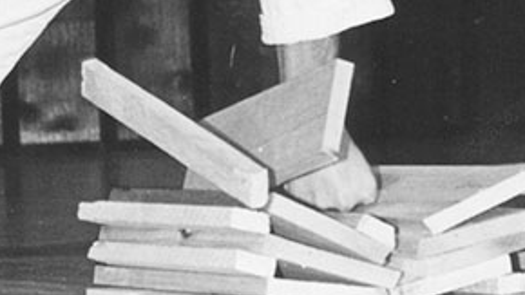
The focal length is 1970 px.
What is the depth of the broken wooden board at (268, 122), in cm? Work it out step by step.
Edge pixels: (210, 130), (353, 65)
True size ≈ 17.6 cm
Size in pixels = √((353 - 210)² + (130 - 65)²) = 157 px
Distance = focal length · true size / size in pixels = 1970 · 17.6 / 157 = 220.8 cm
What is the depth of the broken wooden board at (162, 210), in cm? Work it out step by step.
Edge pixels: (77, 207), (268, 216)
True size ≈ 21.8 cm
Size in pixels = √((268 - 77)² + (216 - 207)²) = 191 px
Distance = focal length · true size / size in pixels = 1970 · 21.8 / 191 = 224.8 cm
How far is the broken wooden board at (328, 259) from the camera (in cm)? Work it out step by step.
Edge pixels: (260, 246), (398, 282)
True size ≈ 15.8 cm
Size in pixels = √((398 - 260)² + (282 - 246)²) = 143 px
Distance = focal length · true size / size in pixels = 1970 · 15.8 / 143 = 217.7 cm
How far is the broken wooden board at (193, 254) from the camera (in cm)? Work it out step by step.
Edge pixels: (88, 250), (277, 263)
True size ≈ 21.5 cm
Size in pixels = √((277 - 88)² + (263 - 250)²) = 189 px
Distance = focal length · true size / size in pixels = 1970 · 21.5 / 189 = 224.1 cm
